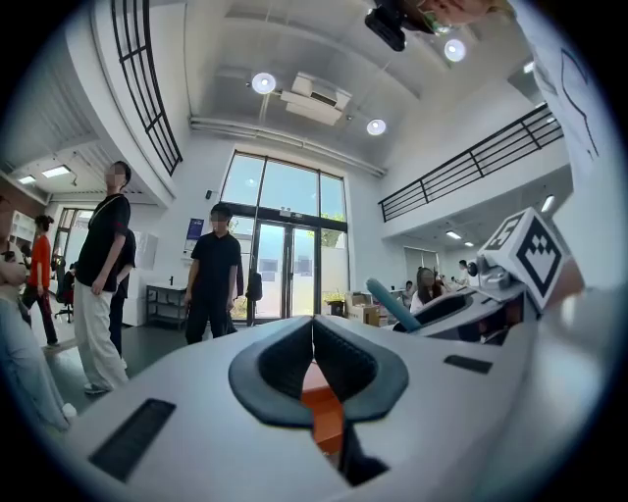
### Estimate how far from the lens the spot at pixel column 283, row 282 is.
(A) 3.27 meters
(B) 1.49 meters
(A) 3.27 meters

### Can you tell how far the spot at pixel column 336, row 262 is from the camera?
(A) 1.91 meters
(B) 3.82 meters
(B) 3.82 meters

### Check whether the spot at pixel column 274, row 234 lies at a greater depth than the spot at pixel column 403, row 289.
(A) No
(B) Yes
(A) No

